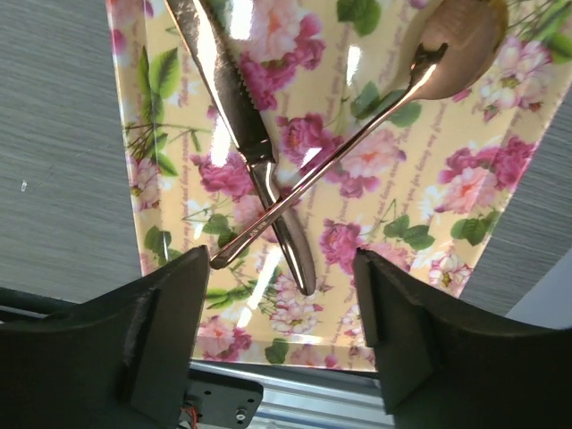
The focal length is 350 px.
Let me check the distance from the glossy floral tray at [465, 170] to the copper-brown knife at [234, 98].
13.8 cm
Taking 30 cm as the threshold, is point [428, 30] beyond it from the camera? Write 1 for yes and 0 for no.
0
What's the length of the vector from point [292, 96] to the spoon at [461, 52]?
8.2 cm
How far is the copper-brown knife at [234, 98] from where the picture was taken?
17.6 cm
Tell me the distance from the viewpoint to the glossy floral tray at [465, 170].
20.4 cm
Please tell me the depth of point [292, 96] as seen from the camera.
18.2 cm
